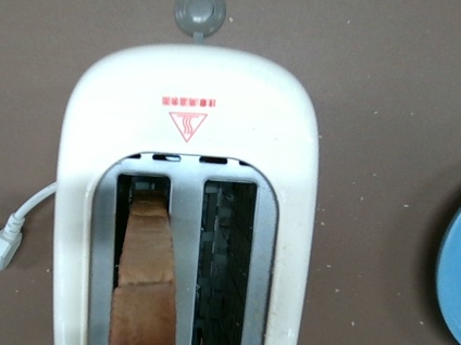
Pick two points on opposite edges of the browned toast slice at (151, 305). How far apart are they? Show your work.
Physical span ~ 1.8 cm
Edges: (112, 303), (174, 307)
Span in pixels = sqrt((174 - 112)**2 + (307 - 303)**2) = 62 px
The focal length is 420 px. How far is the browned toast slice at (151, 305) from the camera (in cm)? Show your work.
Distance = focal length * physical span / span in pixels = 420 * 1.8 / 62 = 12.2 cm
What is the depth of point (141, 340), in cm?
11.8
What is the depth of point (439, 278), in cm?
35.0
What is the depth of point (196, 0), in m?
0.199
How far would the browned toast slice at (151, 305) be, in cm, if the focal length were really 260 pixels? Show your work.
Distance = focal length * physical span / span in pixels = 260 * 1.8 / 62 = 7.5 cm
